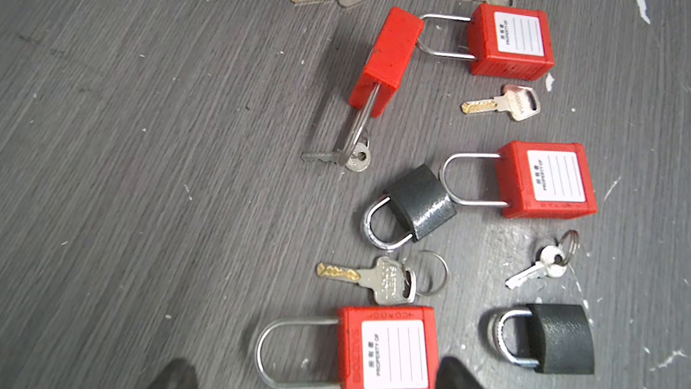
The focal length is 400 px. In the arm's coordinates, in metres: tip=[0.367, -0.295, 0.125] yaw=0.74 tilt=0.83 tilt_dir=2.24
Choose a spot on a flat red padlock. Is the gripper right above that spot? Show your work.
Flat red padlock: at (389, 354)
Going straight down, the gripper lands at: (289, 350)
Error right in the image ≈ 0.045 m
Error up in the image ≈ -0.001 m
Image right, in the arm's axes = (cos(yaw), sin(yaw)) = (cos(0.74), sin(0.74)) = (0.738, 0.674)
Image up, in the arm's axes = (-sin(yaw), cos(yaw)) = (-0.674, 0.738)
Move = error right × image right + error up × image up = 0.045 × (0.738, 0.674) + (-0.001) × (-0.674, 0.738) = (0.034, 0.030) m
Target = tip + move = (0.367, -0.295) + (0.034, 0.030) = (0.401, -0.265) m
Distance to move = √(0.034² + 0.030²) = 0.045 m
Lined up (within 0.02 m)? 0.045 ≥ 0.02, so no
